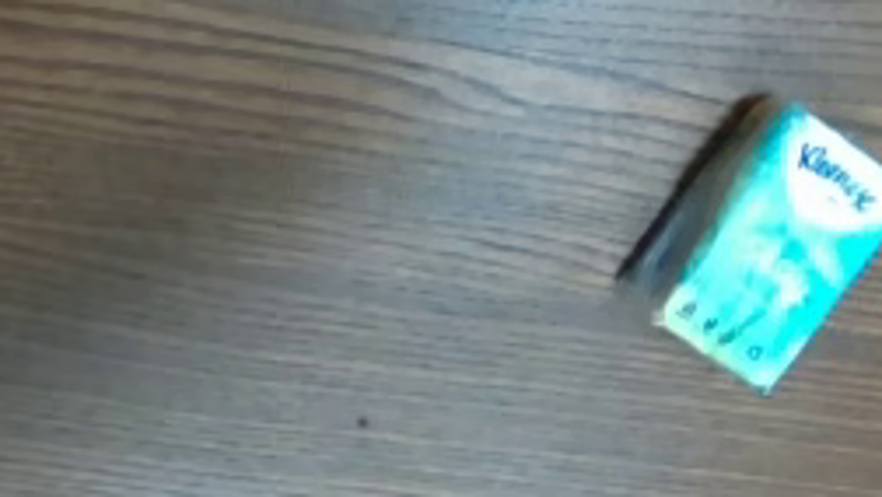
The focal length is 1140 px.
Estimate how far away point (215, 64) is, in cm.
32.0
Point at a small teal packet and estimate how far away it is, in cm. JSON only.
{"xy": [785, 215], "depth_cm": 32.4}
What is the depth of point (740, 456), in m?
0.37
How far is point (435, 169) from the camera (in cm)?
33.5
